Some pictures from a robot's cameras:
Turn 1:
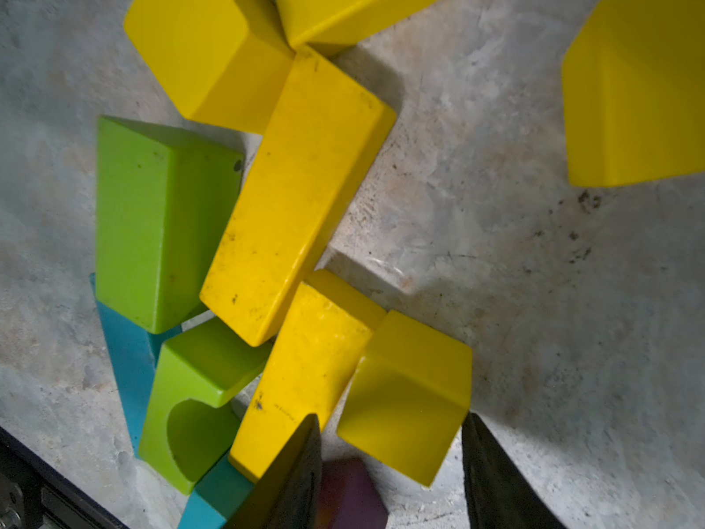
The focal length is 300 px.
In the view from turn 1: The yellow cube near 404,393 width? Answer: 0.030 meters
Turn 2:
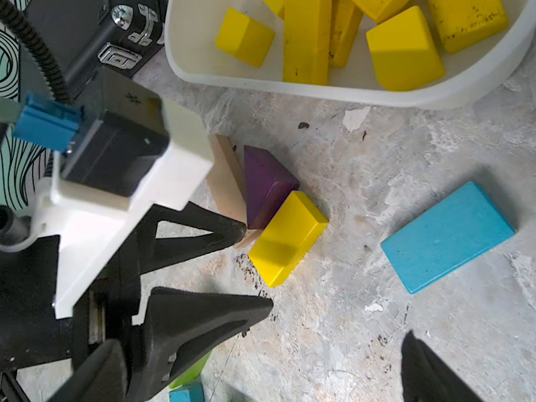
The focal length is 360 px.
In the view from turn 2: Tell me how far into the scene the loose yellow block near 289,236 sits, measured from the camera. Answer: 0.245 meters
